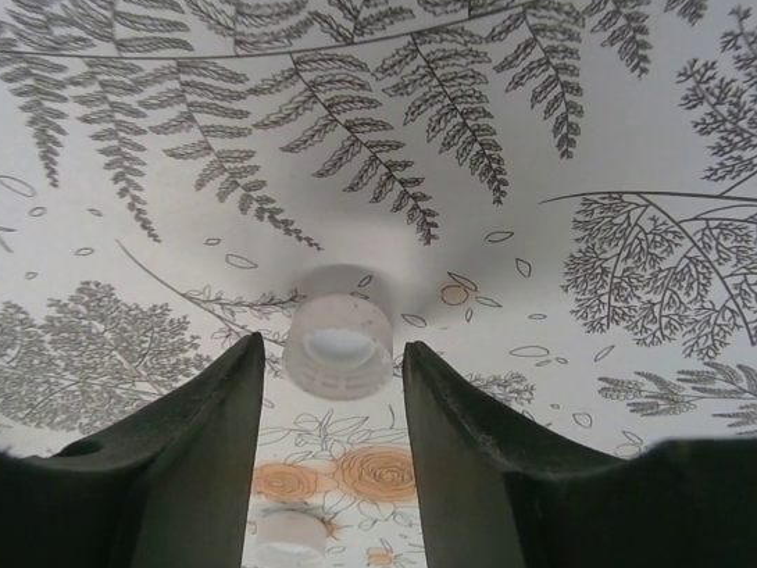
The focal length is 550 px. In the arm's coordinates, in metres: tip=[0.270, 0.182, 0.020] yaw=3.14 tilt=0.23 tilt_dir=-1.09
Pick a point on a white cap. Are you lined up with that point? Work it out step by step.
White cap: at (339, 345)
Spot straight below the gripper: (334, 334)
Gap right in the picture ≈ 0.001 m
Gap up in the picture ≈ -0.003 m
Picture right, in the arm's axes = (cos(yaw), sin(yaw)) = (cos(3.14), sin(3.14)) = (-1.000, 0.002)
Picture up, in the arm's axes = (-sin(yaw), cos(yaw)) = (-0.002, -1.000)
Move = gap right * picture right + gap up * picture up = 0.001 * (-1.000, 0.002) + (-0.003) * (-0.002, -1.000) = (-0.001, 0.003) m
New position = tip + move = (0.270, 0.182) + (-0.001, 0.003) = (0.269, 0.185) m
Length of the move = sqrt((-0.001)^2 + 0.003^2) = 0.003 m
Lined up (within 0.02 m)? 0.003 < 0.02, so yes
